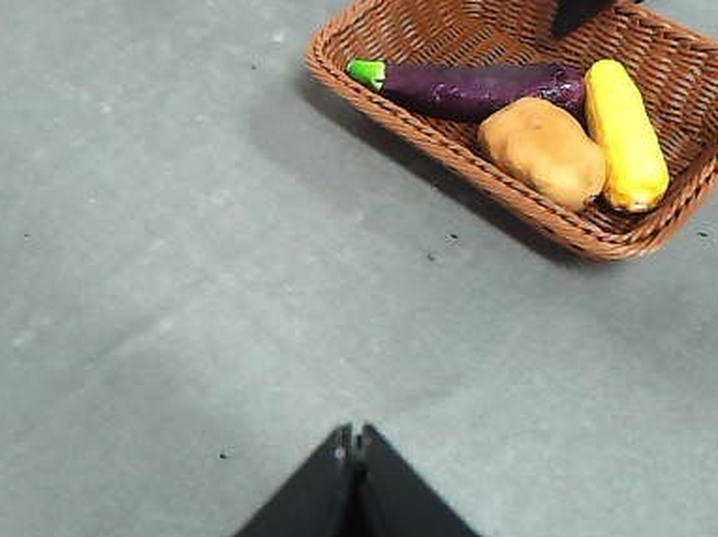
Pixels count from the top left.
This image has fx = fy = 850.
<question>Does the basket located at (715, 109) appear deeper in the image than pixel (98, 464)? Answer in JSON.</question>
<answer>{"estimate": true}</answer>
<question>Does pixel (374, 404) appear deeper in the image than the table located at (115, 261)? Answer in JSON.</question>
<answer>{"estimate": false}</answer>
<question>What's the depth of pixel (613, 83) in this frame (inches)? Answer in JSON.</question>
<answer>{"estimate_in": 23.3}</answer>
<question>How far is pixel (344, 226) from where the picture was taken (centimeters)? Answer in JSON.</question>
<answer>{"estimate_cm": 60.2}</answer>
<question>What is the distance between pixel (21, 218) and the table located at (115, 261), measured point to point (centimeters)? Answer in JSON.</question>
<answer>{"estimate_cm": 9.0}</answer>
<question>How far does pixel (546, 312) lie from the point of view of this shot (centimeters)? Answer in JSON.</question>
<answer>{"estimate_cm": 54.9}</answer>
